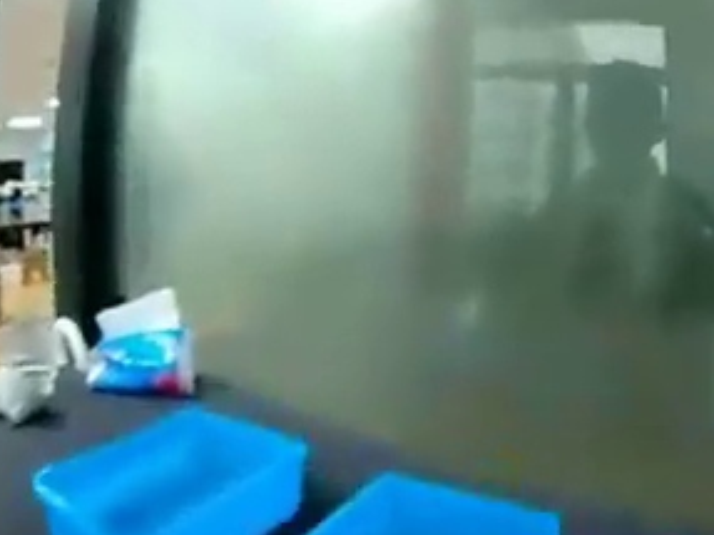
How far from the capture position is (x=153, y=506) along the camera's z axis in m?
0.332

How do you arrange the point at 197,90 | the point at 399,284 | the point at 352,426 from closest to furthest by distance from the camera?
1. the point at 399,284
2. the point at 352,426
3. the point at 197,90

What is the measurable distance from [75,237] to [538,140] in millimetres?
658

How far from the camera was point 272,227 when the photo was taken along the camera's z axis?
21.85 inches

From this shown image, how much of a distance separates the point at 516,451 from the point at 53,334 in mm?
546

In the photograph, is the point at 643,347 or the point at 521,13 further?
the point at 521,13

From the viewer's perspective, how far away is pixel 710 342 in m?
0.319

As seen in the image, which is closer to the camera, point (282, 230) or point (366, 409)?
point (366, 409)

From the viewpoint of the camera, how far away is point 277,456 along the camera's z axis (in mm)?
338

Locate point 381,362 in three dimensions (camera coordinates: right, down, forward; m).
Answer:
(0.023, 0.089, 0.490)

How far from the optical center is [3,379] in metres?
0.456

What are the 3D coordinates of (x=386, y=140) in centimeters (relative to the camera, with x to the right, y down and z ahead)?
(2.6, -11.4, 46.3)

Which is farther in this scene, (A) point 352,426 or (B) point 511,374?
(A) point 352,426

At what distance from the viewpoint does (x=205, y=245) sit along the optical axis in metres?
0.625

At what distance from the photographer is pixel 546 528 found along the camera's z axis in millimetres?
255

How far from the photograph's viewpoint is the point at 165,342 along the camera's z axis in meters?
0.549

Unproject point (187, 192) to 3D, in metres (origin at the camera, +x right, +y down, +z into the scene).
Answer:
(-0.212, -0.096, 0.636)

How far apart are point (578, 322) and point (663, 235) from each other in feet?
0.311

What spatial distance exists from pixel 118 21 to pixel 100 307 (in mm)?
453

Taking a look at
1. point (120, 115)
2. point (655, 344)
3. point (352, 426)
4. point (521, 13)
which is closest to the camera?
point (655, 344)

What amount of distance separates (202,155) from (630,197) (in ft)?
1.560

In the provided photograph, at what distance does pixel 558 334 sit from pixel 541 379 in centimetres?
4.1

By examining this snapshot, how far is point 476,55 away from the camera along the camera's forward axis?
1.333 ft
